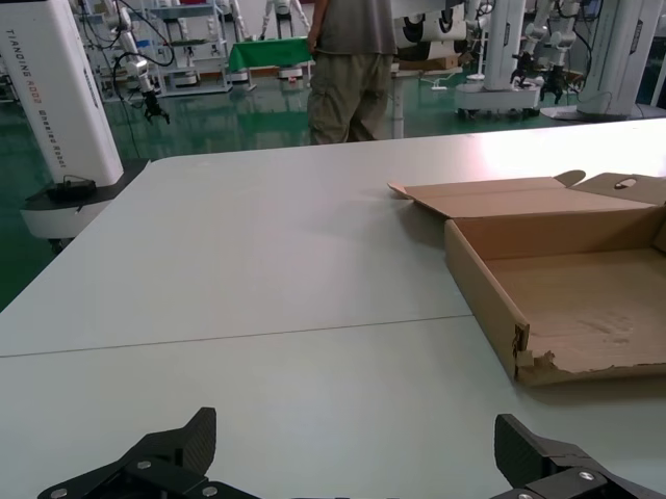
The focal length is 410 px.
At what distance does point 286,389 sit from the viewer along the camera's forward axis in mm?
326

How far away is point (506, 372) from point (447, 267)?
154 mm

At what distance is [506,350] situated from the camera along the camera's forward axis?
0.31 meters

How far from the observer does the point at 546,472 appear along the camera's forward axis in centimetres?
12.0

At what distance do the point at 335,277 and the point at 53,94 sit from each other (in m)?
1.68

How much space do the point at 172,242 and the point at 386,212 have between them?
0.30 m

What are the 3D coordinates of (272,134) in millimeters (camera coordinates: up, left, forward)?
(951, 489, 3439)

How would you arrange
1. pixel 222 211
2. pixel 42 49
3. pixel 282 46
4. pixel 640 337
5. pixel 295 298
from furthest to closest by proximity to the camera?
pixel 282 46, pixel 42 49, pixel 222 211, pixel 295 298, pixel 640 337

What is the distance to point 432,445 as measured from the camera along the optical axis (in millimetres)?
275

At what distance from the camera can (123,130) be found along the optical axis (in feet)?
12.61

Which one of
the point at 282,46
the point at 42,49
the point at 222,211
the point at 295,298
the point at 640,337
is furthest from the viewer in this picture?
the point at 282,46

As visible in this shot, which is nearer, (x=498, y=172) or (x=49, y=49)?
(x=498, y=172)

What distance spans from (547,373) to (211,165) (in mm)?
729

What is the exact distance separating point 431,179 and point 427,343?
1.332 ft

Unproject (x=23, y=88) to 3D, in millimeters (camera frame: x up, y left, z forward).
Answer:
(612, 1182, 1556)

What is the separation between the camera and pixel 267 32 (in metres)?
4.33

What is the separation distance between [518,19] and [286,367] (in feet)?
11.67

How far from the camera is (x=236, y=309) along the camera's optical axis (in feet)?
1.38

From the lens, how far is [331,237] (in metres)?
0.54

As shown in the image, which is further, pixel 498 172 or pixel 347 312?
pixel 498 172

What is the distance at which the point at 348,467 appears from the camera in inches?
10.50

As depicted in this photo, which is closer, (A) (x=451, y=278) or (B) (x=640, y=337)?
(B) (x=640, y=337)

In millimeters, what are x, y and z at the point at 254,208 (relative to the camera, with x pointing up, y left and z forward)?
(61, 118, 640)
